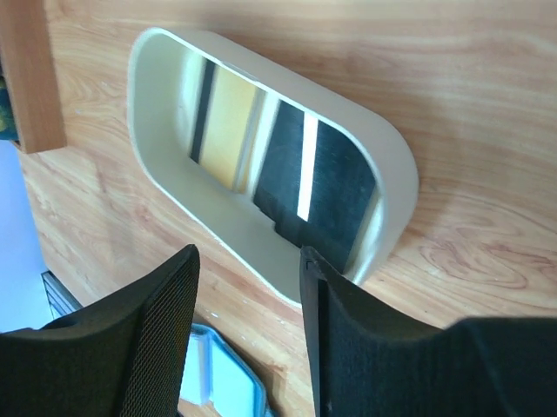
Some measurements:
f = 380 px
- Estimate, in the real 3D scene, the distance from the spot at pixel 10,286 to the spot at pixel 383,252. Answer in m.
= 0.810
- Is the spot at pixel 383,252 at a shallower depth than the spot at pixel 231,33?
= yes
- Along the viewing direction, how far away is the spot at pixel 519,94 (m)?
= 0.143
- Tell me how far it is between the spot at pixel 231,219 and the spot at pixel 342,114. Answer in m.
= 0.109
- Can you tell how much farther the camera is from the spot at pixel 10,286 than from the spot at pixel 202,356 (m)?
= 0.366
- Quick one: the spot at pixel 231,219 or the spot at pixel 342,114, which is farther out from the camera?
= spot at pixel 231,219
- Tell me how far it is between the spot at pixel 519,94 and the spot at pixel 231,33. Answer in m.
= 0.159
